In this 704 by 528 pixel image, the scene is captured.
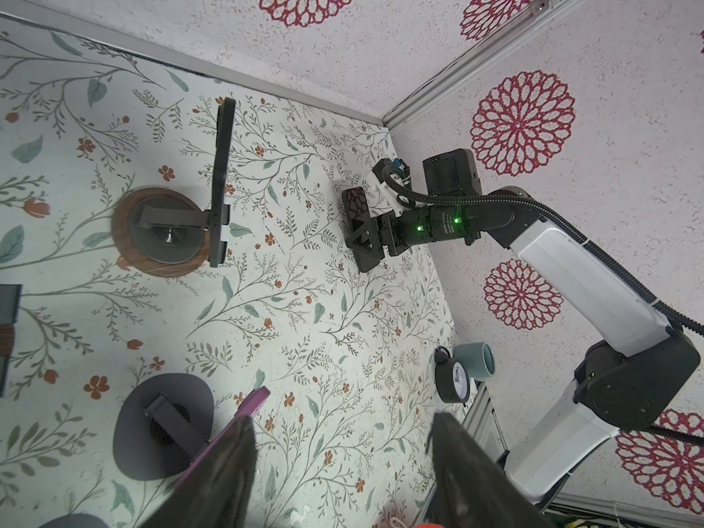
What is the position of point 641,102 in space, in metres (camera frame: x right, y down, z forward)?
(0.545, -0.285, 0.563)

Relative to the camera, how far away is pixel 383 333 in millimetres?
555

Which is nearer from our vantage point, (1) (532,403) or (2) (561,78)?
(2) (561,78)

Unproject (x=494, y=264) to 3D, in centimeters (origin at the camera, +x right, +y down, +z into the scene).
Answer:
(36.7, 0.1, 77.2)

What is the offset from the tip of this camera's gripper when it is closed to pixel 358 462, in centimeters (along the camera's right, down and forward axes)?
(1.1, 22.1, 33.9)

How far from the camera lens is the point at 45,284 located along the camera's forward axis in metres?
0.24

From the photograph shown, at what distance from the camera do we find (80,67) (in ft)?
0.97

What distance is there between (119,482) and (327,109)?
0.64 meters

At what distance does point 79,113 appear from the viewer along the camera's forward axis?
0.29m

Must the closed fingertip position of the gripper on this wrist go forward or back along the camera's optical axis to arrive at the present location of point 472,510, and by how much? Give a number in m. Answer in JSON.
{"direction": "back", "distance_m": 0.025}

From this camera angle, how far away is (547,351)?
2.431ft

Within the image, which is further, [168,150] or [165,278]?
[168,150]

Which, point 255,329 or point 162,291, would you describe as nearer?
point 162,291

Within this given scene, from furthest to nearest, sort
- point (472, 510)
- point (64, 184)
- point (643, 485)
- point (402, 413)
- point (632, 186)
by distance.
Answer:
point (643, 485) > point (632, 186) > point (402, 413) > point (64, 184) > point (472, 510)

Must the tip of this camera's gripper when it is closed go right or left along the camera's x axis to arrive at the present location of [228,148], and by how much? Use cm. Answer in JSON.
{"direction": "left", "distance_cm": 8.3}

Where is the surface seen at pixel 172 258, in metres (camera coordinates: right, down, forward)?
(-0.189, -0.006, 0.306)

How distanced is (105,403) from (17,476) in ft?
0.20

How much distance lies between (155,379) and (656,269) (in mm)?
867

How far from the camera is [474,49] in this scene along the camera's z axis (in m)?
0.69

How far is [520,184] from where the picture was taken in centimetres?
70.6

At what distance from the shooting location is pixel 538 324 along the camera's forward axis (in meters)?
0.74

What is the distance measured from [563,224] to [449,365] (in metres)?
0.38

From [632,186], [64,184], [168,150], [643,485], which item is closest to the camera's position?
[64,184]

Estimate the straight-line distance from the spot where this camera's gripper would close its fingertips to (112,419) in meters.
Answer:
0.26

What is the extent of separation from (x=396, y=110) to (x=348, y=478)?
0.80m

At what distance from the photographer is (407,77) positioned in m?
0.70

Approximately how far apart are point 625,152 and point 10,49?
0.92 m
